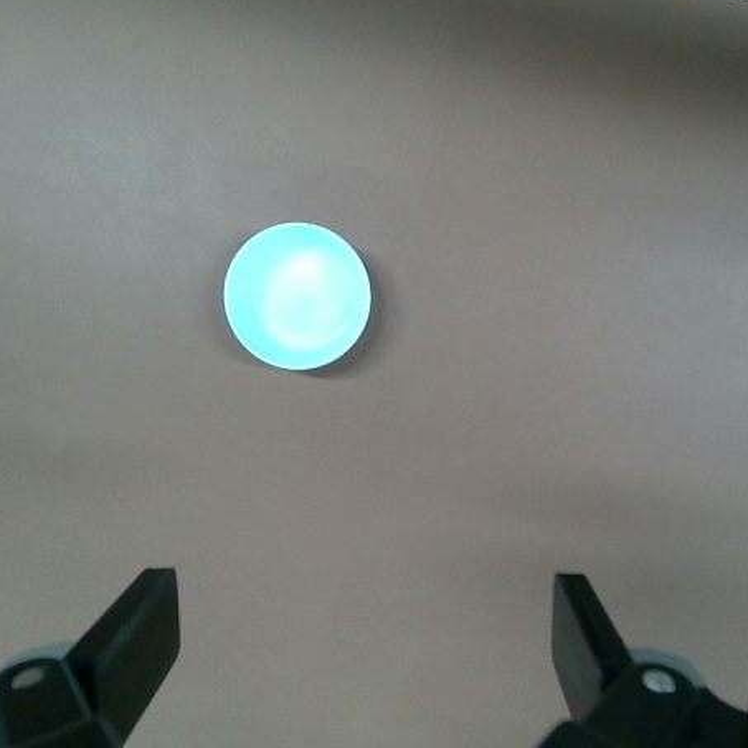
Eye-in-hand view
Distance and direction, both horizontal and vertical, from the gripper's aim to the blue bowl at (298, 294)? Use a full sentence.
In its own frame, the gripper should go toward the blue bowl by 3.4in to the left and 2.6in up.

Along the approach direction, how far must the gripper still advance to reach the blue bowl? Use a full sentence.
Only counting the approach direction, the blue bowl is forward of the fingertip plane by 16.1in.

